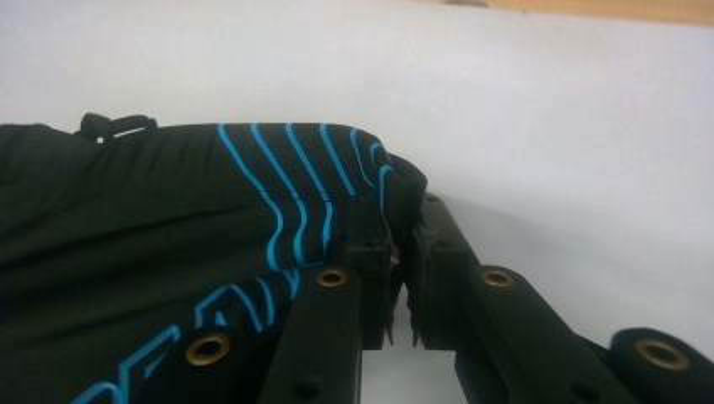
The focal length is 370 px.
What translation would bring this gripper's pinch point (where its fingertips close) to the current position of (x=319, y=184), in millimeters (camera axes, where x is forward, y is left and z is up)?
(64, 27, 15)

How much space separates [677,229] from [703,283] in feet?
0.078

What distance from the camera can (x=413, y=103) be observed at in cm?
22.1

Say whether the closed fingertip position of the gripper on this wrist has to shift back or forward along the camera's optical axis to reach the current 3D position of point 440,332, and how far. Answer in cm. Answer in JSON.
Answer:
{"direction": "back", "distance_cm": 3.1}

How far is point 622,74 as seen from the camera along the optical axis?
0.202 metres

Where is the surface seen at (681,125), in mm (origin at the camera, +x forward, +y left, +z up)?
(182, -162, 38)

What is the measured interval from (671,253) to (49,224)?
29.8 centimetres

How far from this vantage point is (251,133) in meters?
0.183

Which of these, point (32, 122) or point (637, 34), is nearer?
point (637, 34)

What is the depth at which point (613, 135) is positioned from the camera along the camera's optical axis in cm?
18.6

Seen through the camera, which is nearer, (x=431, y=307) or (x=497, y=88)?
(x=431, y=307)

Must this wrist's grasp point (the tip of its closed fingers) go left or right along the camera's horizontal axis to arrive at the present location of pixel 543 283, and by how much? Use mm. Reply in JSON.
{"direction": "right", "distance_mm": 73}

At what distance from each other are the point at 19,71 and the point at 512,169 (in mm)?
414

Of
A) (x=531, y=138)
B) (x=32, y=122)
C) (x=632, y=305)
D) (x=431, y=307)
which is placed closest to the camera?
(x=431, y=307)

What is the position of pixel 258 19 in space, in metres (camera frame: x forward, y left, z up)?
(0.290, 0.078, 0.145)

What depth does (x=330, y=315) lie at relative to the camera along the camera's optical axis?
2.52 inches

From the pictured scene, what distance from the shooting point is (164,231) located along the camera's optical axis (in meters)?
0.186

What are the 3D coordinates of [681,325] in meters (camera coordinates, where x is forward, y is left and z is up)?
(0.143, -0.127, -0.049)

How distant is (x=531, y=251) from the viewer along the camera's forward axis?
0.548 ft

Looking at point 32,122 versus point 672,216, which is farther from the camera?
point 32,122

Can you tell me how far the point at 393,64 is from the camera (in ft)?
0.784

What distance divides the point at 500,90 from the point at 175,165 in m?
0.187

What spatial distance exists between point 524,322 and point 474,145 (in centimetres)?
15.2

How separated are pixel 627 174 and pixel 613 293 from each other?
61 millimetres

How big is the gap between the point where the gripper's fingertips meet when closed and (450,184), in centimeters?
9.0

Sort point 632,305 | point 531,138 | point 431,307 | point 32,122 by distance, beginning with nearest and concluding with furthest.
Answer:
point 431,307 → point 632,305 → point 531,138 → point 32,122

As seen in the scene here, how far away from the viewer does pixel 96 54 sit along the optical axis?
0.312m
